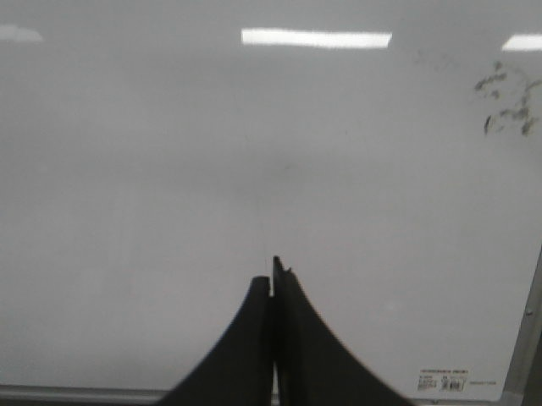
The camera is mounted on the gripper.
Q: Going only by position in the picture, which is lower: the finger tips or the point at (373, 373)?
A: the point at (373, 373)
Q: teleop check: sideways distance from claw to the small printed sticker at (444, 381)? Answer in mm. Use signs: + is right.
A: +167
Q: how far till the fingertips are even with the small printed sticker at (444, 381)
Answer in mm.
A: 214
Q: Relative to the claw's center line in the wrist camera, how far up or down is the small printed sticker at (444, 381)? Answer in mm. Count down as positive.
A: +241
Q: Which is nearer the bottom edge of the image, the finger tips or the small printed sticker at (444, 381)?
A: the small printed sticker at (444, 381)
